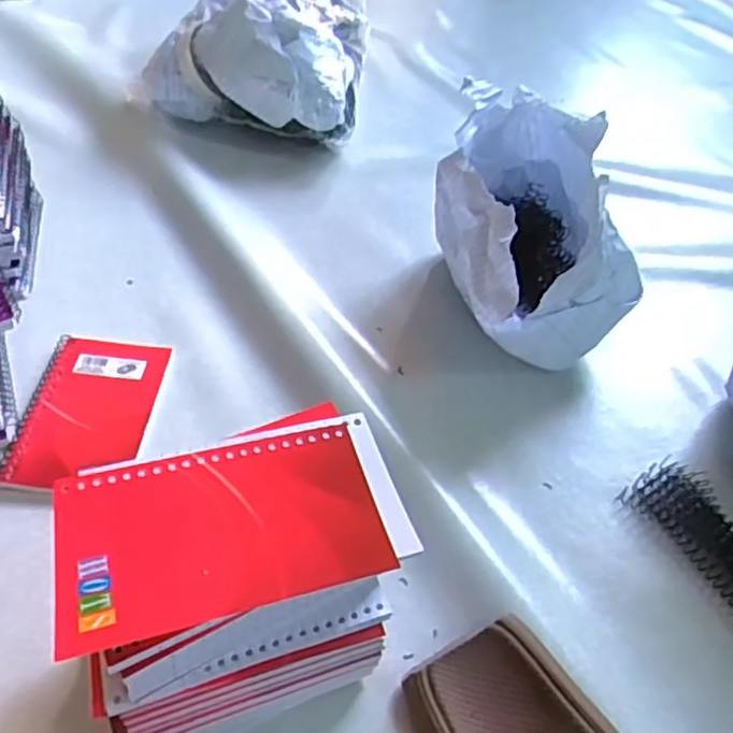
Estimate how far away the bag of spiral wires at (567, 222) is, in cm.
55.0
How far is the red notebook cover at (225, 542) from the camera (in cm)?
28.8
